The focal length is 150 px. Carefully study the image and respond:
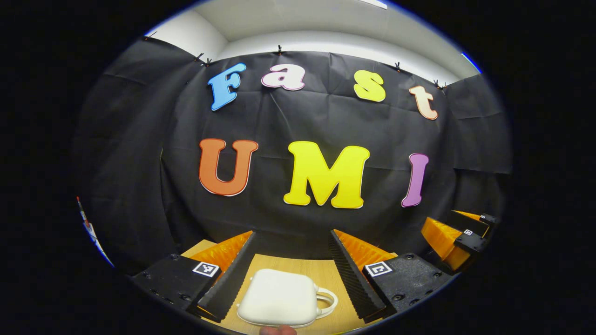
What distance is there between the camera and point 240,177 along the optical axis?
1.998 feet

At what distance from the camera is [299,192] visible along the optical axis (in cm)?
57.8

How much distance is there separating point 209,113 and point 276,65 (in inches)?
18.23

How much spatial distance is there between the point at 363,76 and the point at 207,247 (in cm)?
129.2

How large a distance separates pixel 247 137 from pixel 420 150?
0.855 meters

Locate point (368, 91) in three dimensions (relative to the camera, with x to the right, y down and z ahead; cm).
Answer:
(35.9, -44.3, 58.7)

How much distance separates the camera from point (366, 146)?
0.570 m

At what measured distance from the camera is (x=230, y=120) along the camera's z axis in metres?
0.617

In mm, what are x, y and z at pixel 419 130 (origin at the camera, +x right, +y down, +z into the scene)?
(674, -245, 585)

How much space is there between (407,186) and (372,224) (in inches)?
10.25

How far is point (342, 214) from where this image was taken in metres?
0.566

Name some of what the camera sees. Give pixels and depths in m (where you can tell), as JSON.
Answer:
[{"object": "black cloth wall", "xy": [302, 139], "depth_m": 0.583}, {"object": "wooden table", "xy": [302, 267], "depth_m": 0.531}, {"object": "small white suitcase", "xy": [278, 298]}]

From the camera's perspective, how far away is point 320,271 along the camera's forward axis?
1.656 feet

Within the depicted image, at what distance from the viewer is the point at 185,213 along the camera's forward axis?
1.995ft

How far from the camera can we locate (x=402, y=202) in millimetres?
558
